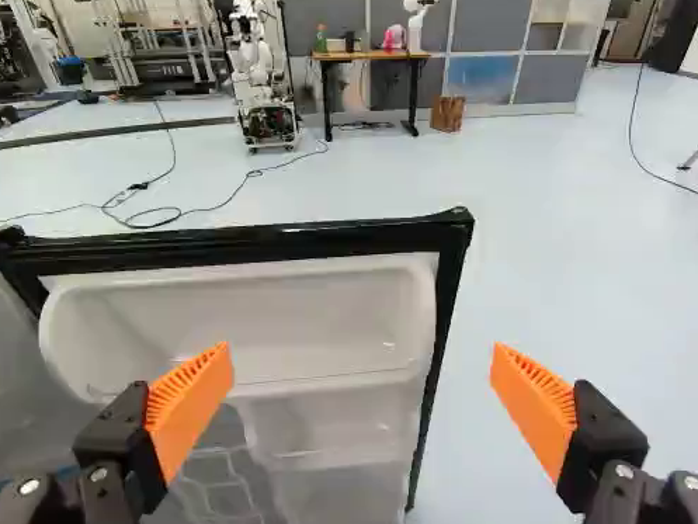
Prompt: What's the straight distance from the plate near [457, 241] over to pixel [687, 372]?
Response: not in view

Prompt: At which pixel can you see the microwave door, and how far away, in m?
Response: not in this picture

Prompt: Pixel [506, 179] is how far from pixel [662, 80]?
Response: 5.94 meters

